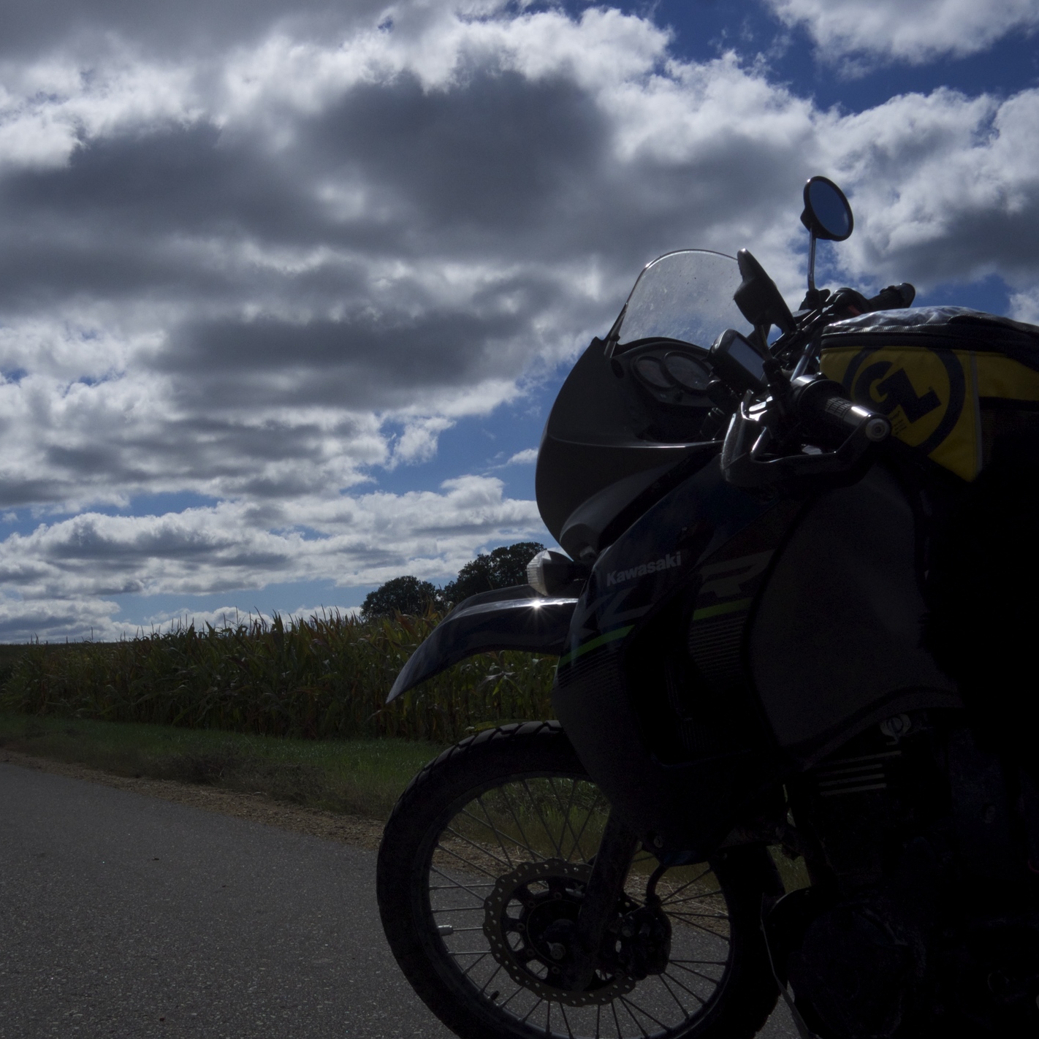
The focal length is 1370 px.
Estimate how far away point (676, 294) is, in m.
1.941
